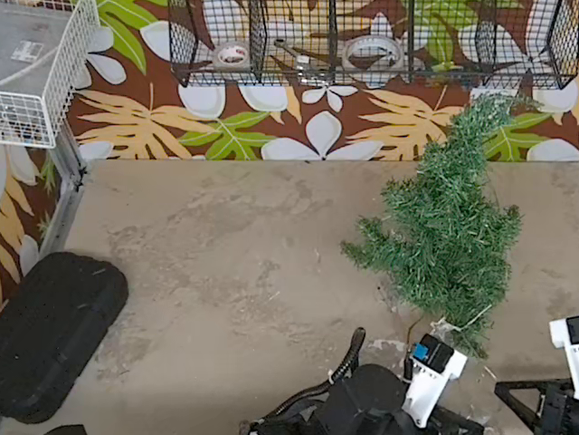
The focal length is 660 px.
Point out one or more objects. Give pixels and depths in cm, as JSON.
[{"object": "small green christmas tree", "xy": [442, 237], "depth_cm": 79.0}, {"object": "black wire basket", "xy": [355, 12], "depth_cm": 98.7}, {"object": "black zipper case", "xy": [52, 318], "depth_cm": 95.6}]
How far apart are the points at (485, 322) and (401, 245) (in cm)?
14.2
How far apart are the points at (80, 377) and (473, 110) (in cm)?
67.7
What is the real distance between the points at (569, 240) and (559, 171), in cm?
16.2
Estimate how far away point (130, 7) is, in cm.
101.5
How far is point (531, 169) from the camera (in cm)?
124.0
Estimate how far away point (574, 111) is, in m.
1.185
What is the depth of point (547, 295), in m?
1.059
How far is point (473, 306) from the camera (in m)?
0.823
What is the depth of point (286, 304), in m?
1.046
